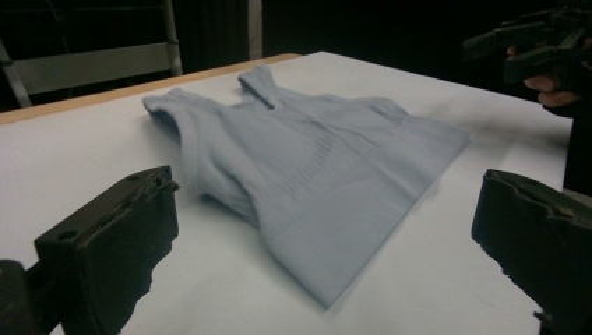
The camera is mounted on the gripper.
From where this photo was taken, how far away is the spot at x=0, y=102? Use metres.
1.362 metres.
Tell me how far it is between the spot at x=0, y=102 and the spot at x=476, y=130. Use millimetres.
1861 millimetres.
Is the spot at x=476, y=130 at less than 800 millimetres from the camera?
Yes.
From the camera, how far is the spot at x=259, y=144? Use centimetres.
26.3 centimetres.
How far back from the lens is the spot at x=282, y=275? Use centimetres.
19.4 centimetres.
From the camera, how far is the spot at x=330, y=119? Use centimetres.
35.1 centimetres.
